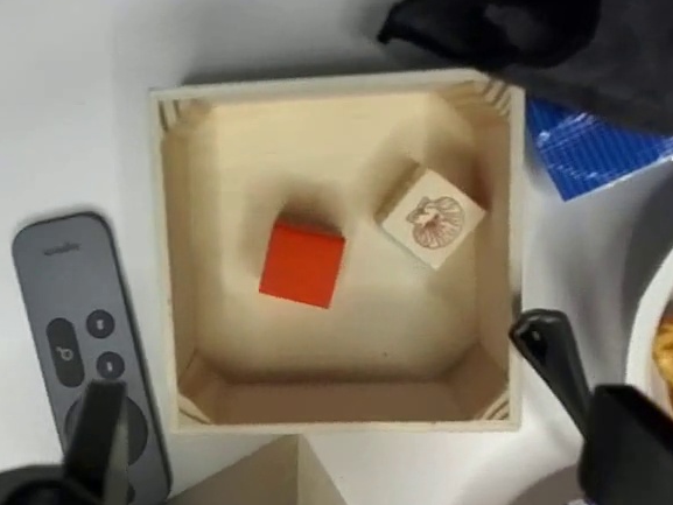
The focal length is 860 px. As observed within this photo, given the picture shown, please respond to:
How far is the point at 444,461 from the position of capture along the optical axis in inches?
15.41

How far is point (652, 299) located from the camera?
1.099 feet

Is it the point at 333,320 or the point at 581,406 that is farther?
the point at 333,320

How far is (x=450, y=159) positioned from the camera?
0.375 m

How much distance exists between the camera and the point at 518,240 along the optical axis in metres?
0.322

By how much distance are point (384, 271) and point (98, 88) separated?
147 mm

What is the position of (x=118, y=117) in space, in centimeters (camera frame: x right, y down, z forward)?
(-9.5, -5.9, 36.8)

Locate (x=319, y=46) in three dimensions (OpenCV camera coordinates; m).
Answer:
(-0.009, -0.086, 0.368)

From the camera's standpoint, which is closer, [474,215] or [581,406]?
[581,406]

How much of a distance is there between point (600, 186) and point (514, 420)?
9.7 centimetres

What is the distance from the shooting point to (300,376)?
0.381 m

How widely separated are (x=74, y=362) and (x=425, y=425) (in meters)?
0.158

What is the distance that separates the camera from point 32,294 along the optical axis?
1.207ft

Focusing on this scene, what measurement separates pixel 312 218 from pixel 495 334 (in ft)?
0.295

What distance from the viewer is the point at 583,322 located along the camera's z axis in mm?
387

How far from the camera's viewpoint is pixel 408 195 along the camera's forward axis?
34.7 centimetres

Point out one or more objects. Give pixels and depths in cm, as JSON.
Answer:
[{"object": "shallow tray", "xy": [352, 405], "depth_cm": 34.8}]

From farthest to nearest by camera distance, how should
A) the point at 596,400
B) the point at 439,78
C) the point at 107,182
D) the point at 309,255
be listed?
the point at 107,182 → the point at 309,255 → the point at 439,78 → the point at 596,400
